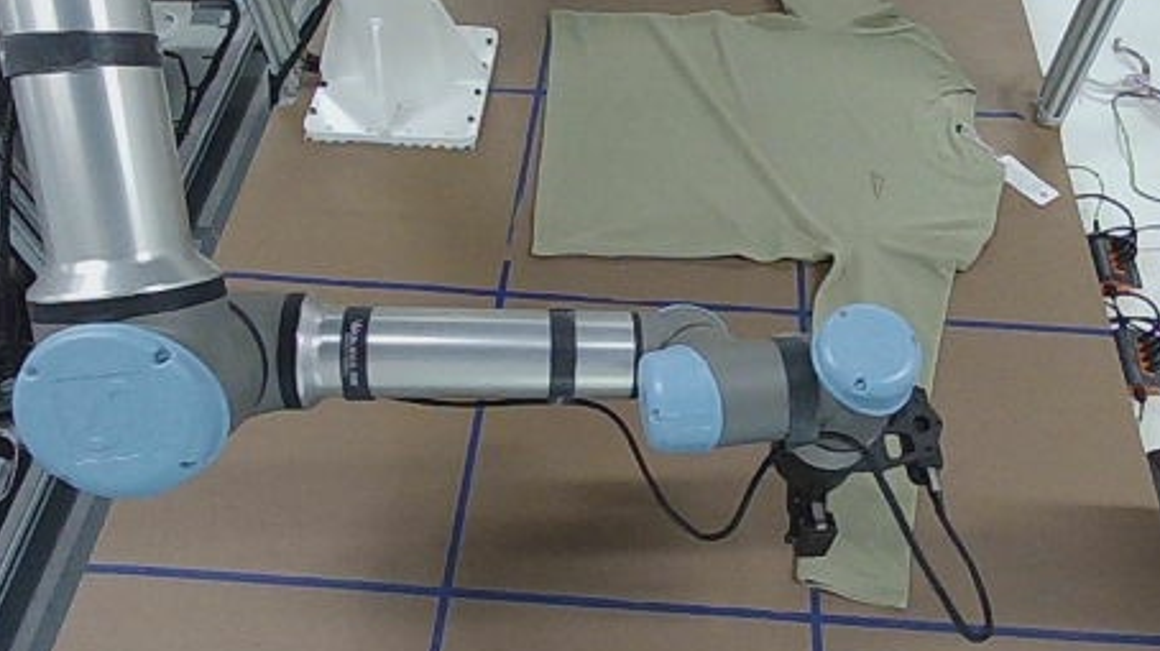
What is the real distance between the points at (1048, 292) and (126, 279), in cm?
110.4
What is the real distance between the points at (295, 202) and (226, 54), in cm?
151.6
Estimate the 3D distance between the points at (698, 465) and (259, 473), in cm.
51.3
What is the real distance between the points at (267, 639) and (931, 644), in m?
0.697
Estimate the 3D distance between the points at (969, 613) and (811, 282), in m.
0.460
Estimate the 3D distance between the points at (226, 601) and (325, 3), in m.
0.828
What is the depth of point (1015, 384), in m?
1.177
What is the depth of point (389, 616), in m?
1.005
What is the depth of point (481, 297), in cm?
125.0
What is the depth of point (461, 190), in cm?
135.5
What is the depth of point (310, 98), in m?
1.452
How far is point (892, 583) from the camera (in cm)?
102.3
